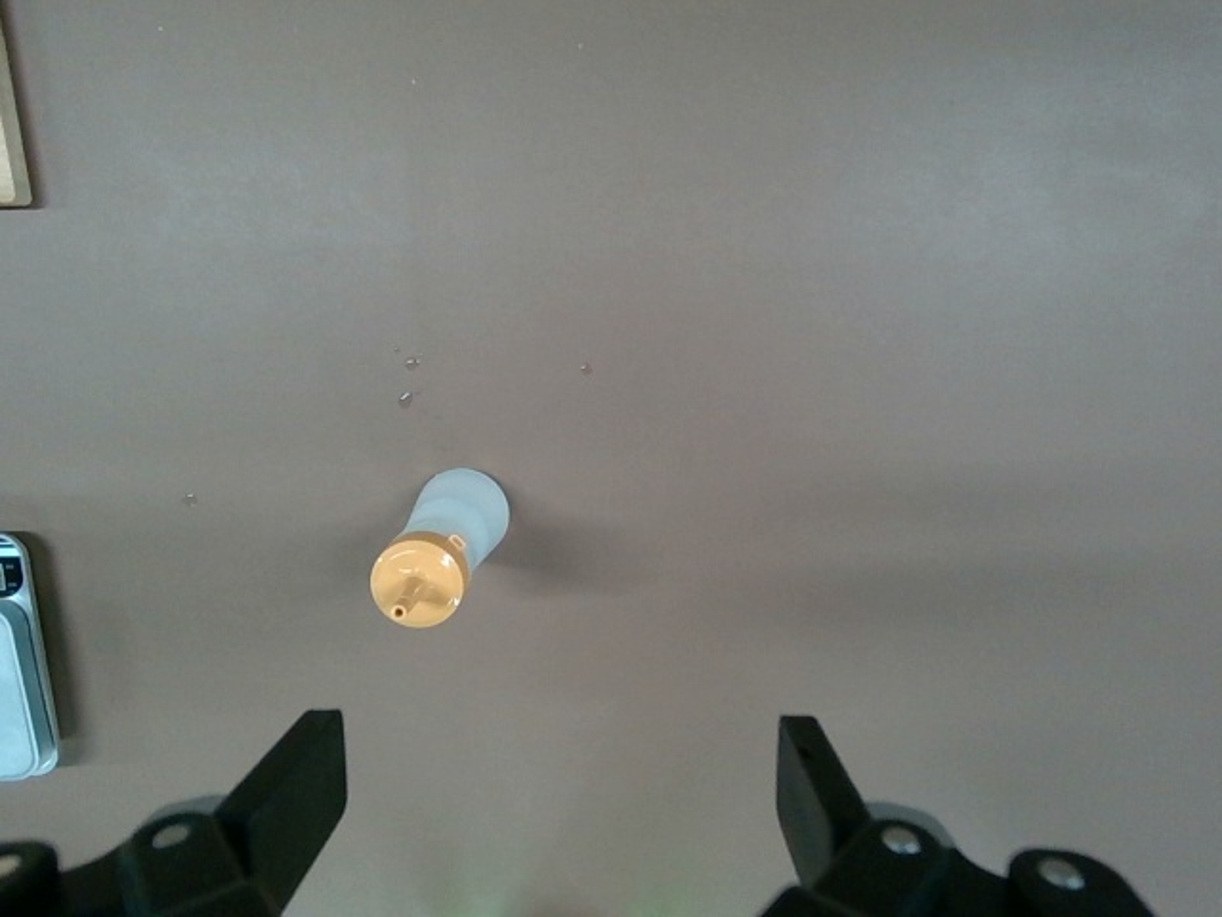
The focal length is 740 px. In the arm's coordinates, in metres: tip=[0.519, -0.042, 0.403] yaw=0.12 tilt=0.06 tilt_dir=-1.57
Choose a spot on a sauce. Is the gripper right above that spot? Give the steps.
Sauce: pixel (438, 556)
Where the gripper would land: (599, 448)
Gap right in the image ≈ -0.088 m
Gap up in the image ≈ -0.036 m
Image right, in the arm's axes = (cos(yaw), sin(yaw)) = (cos(0.12), sin(0.12)) = (0.993, 0.120)
Image up, in the arm's axes = (-sin(yaw), cos(yaw)) = (-0.120, 0.993)
Move = gap right × image right + gap up × image up = -0.088 × (0.993, 0.120) + (-0.036) × (-0.120, 0.993) = (-0.083, -0.046) m
Goal = tip + move = (0.519, -0.042) + (-0.083, -0.046) = (0.436, -0.088) m
Distance to move = √((-0.083)² + (-0.046)²) = 0.095 m
Lined up (within 0.02 m)? 0.095 ≥ 0.02, so no
